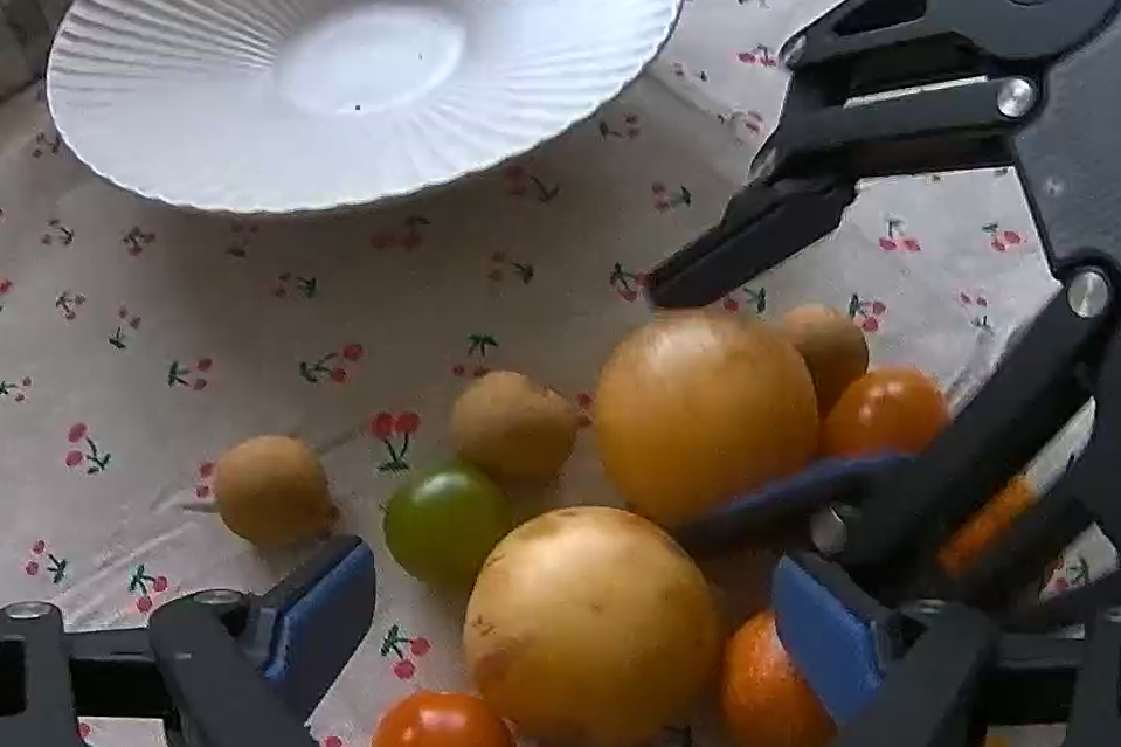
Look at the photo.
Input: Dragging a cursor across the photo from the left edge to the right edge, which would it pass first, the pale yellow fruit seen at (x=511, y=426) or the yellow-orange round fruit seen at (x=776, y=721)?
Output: the pale yellow fruit
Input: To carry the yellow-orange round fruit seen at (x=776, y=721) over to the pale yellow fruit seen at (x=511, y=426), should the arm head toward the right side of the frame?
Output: no
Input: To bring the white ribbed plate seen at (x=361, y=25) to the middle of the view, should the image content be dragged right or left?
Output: right
